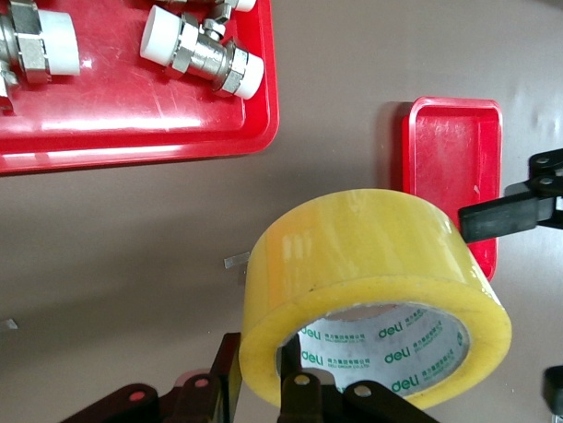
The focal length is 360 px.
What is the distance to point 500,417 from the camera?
0.88m

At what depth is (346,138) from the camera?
1.555 ft

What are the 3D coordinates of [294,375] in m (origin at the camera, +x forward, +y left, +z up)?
(0.119, -0.004, -0.056)

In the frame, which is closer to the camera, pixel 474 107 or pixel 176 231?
pixel 176 231

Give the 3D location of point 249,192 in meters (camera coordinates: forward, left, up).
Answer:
(0.398, 0.036, 0.021)

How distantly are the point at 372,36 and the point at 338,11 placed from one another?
0.07 m

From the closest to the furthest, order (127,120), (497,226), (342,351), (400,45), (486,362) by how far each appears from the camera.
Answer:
(486,362) → (342,351) → (497,226) → (127,120) → (400,45)

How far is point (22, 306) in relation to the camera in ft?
0.94

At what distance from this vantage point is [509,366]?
87.3 cm

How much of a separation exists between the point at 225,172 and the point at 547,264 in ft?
3.20

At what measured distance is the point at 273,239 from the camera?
158mm

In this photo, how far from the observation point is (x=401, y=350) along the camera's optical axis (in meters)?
0.19

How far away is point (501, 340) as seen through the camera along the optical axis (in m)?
0.14

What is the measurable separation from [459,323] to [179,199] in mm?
281

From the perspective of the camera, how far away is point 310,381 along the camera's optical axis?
0.381 ft

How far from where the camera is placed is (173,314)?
36.2 cm

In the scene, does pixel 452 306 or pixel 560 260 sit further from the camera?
pixel 560 260

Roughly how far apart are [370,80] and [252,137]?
21.9 centimetres

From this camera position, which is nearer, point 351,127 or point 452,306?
point 452,306

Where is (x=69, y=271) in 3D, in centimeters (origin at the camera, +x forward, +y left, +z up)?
(30.5, 18.2, -5.2)

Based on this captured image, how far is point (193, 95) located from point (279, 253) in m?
0.25

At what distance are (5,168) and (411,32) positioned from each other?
1.739ft

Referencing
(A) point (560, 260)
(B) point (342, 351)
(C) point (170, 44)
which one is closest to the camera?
(B) point (342, 351)
